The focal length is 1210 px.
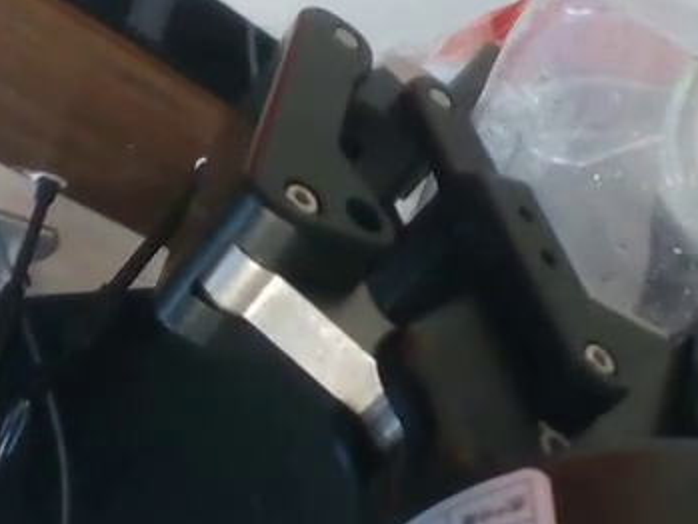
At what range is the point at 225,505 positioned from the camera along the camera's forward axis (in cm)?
177.0

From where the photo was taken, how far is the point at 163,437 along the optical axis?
180.9 cm

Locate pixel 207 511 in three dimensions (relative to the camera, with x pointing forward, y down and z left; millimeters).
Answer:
(1775, 363, 206)

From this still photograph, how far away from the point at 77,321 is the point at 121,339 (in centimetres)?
6.9

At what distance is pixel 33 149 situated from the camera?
1.260 meters

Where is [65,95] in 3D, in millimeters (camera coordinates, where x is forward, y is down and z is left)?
(1109, -151, 256)

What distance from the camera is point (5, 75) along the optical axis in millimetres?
1104

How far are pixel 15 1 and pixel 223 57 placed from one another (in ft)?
0.543

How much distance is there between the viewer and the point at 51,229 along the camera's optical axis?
5.200 feet

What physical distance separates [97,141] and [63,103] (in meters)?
0.073

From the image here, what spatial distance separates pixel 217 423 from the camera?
5.879 ft

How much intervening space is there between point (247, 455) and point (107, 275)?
0.330 m

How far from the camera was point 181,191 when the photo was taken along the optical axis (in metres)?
1.268

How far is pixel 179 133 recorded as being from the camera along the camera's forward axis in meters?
1.130

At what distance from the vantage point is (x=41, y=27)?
39.30 inches

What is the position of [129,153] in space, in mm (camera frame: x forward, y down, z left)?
(1208, -107, 217)
